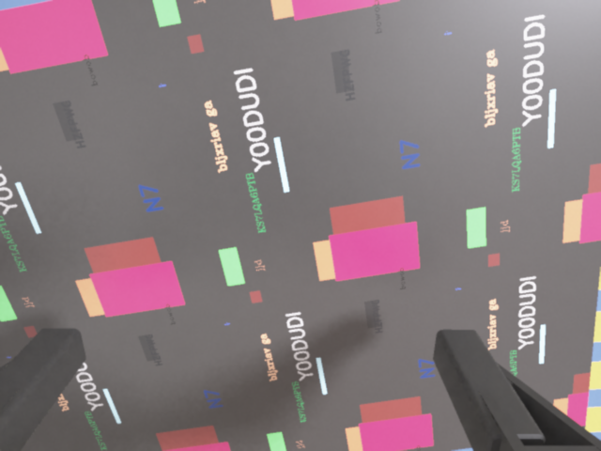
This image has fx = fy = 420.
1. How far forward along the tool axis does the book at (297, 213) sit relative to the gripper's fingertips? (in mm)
That'd be 24 mm.
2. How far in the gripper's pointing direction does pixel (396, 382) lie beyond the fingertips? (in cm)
Looks like 2.4 cm.
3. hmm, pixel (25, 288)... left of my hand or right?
left
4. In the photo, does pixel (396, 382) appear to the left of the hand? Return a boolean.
False
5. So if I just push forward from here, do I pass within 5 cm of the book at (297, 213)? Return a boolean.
True
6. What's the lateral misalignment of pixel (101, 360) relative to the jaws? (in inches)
Should be 2.1 in left.
